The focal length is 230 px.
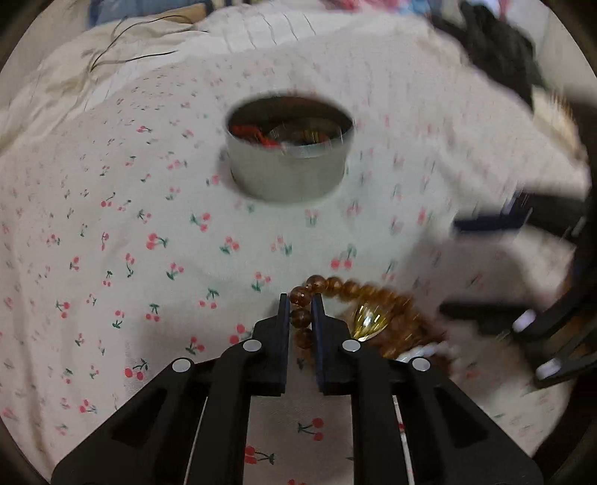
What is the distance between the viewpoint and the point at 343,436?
0.307ft

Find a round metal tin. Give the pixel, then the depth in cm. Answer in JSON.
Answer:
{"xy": [287, 183], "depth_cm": 15.3}

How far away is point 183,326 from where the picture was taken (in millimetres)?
123

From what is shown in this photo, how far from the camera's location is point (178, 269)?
0.448 feet

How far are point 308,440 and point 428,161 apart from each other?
0.794 ft

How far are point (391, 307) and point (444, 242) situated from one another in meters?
0.08

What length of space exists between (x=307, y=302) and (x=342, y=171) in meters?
0.11

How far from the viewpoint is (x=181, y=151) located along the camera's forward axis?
0.623 ft

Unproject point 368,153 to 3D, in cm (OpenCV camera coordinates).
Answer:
(6.7, -8.3, 19.5)

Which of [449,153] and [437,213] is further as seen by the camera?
[449,153]

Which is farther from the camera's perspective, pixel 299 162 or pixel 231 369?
pixel 299 162

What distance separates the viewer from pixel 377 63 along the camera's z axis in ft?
1.01

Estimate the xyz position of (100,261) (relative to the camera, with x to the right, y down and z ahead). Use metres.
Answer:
(-0.160, 0.015, 0.136)

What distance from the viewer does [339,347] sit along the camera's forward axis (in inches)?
3.05

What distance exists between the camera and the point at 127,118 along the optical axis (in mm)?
220

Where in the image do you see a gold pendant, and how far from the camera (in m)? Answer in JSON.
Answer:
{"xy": [368, 320], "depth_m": 0.120}

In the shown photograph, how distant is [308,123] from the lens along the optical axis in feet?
0.62

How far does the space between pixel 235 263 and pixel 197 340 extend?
0.06 meters

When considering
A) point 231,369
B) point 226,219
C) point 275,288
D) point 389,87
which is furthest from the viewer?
point 389,87

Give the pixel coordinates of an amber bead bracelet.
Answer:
(373, 294)
